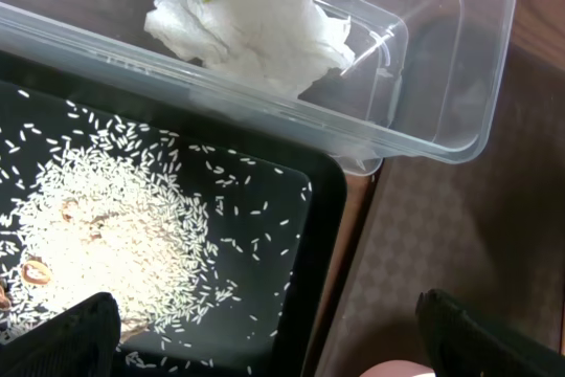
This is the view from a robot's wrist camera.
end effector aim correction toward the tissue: right 0.3 centimetres, then up 6.0 centimetres
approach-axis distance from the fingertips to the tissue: 18.5 centimetres
